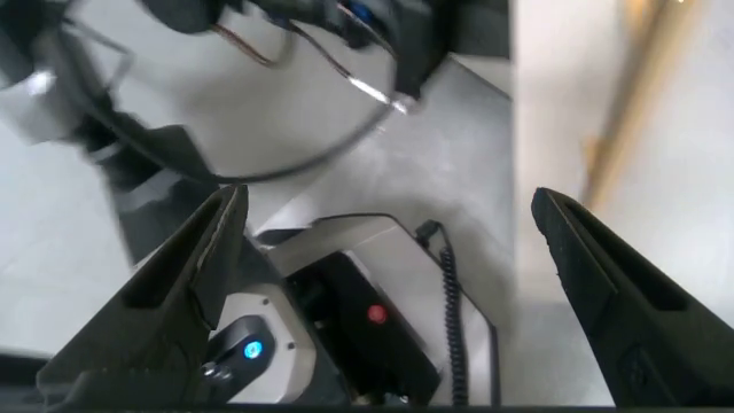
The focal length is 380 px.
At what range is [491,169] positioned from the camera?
0.834 metres

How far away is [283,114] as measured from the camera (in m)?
0.828

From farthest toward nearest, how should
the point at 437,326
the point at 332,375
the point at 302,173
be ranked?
the point at 302,173, the point at 437,326, the point at 332,375

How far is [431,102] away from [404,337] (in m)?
0.578

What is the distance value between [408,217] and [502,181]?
21.8 cm

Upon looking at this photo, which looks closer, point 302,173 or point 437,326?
point 437,326

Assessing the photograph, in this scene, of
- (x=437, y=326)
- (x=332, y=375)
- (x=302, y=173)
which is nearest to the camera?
(x=332, y=375)

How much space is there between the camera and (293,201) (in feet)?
3.304

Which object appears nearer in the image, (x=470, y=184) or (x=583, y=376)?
(x=583, y=376)

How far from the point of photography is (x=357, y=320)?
0.730 m

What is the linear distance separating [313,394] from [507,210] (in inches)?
20.48

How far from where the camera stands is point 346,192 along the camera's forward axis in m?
0.951

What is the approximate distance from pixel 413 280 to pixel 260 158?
17.29 inches

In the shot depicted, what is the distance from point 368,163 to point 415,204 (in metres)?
0.177

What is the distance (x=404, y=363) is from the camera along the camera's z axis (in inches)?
27.41

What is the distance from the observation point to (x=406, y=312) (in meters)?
0.782

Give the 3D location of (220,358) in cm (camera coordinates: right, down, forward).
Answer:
(-19.3, 20.6, 50.2)

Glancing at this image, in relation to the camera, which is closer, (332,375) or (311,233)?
(332,375)

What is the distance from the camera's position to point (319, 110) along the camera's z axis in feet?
2.861

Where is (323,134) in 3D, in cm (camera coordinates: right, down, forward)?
(-10.1, -17.4, 93.1)

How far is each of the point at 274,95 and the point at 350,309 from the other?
473mm

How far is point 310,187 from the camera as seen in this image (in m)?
1.001

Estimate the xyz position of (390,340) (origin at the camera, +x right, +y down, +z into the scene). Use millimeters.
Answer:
(49, 259, 720)
